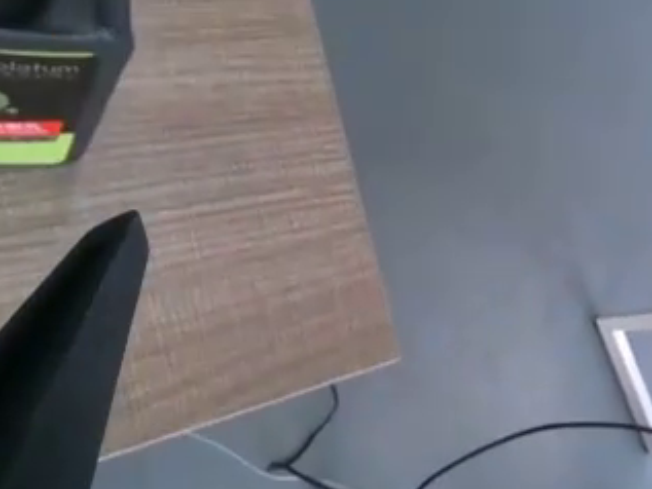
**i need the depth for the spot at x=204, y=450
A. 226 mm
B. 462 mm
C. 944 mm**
C. 944 mm

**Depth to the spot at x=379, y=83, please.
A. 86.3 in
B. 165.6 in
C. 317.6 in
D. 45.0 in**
D. 45.0 in

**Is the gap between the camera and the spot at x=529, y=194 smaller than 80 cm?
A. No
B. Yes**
A. No

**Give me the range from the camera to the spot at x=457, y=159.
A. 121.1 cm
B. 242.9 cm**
A. 121.1 cm

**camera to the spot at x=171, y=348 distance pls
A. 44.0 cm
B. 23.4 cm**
B. 23.4 cm

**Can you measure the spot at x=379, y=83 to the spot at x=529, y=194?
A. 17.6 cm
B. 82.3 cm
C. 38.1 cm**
C. 38.1 cm

